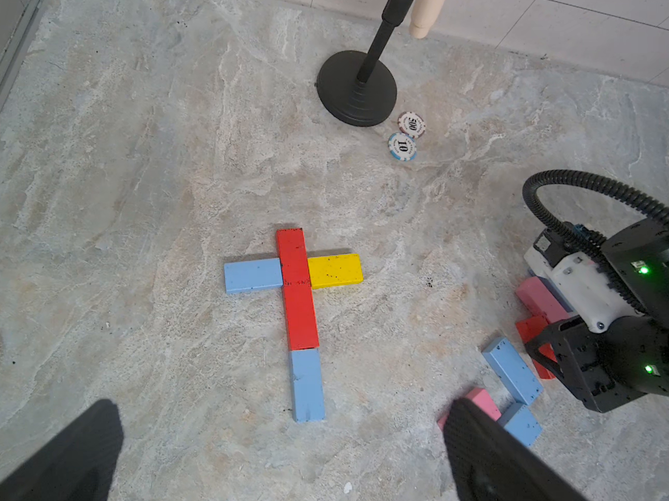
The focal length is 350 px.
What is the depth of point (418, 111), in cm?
48.2
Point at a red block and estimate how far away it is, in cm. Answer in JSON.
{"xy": [300, 313], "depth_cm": 35.2}
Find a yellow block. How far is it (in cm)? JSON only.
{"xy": [331, 270], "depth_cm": 37.2}
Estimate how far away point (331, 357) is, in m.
0.35
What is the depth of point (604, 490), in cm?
35.1
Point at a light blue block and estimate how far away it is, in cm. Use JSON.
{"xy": [252, 274], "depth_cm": 35.6}
